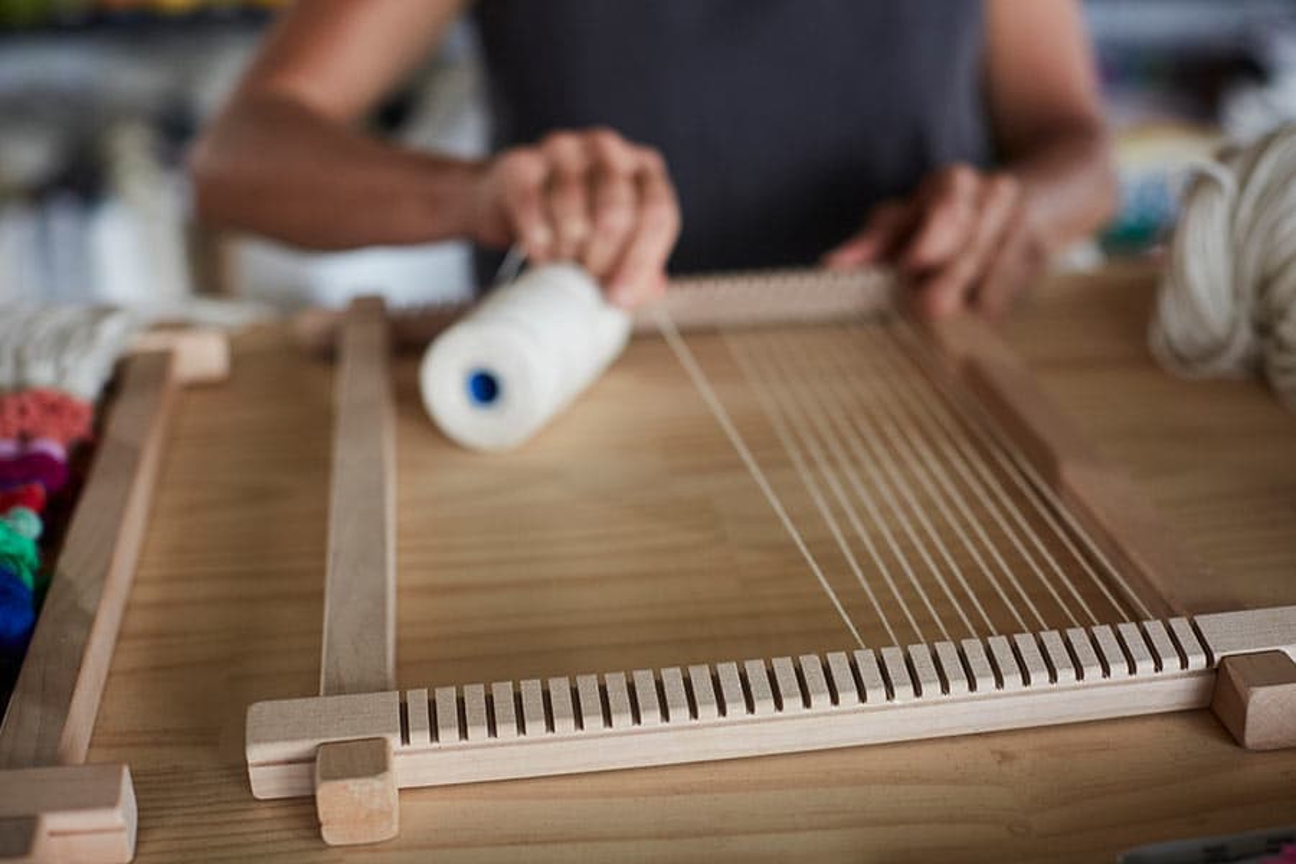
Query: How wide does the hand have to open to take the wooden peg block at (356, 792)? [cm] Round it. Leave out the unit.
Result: 3
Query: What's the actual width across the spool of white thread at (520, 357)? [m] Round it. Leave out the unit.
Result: 0.06
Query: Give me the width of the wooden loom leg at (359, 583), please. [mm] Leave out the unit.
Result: 25
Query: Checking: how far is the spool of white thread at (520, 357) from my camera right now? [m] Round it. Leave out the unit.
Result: 0.90
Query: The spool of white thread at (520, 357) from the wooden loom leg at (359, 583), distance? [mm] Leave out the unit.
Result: 150
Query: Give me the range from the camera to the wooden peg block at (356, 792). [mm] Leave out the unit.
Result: 709
